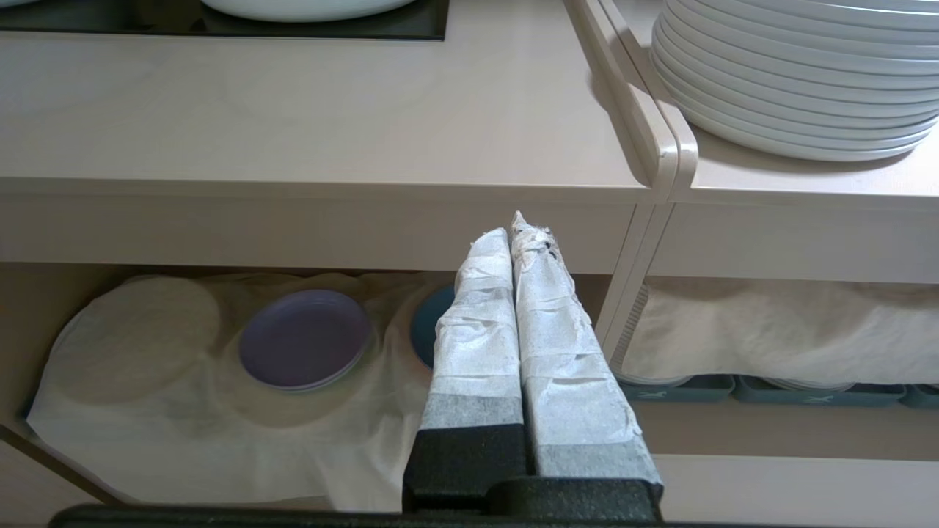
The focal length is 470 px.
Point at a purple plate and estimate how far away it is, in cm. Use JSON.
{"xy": [305, 338], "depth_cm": 74.0}
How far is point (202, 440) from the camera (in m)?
0.66
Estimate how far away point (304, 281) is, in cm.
84.8
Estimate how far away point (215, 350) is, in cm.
72.2
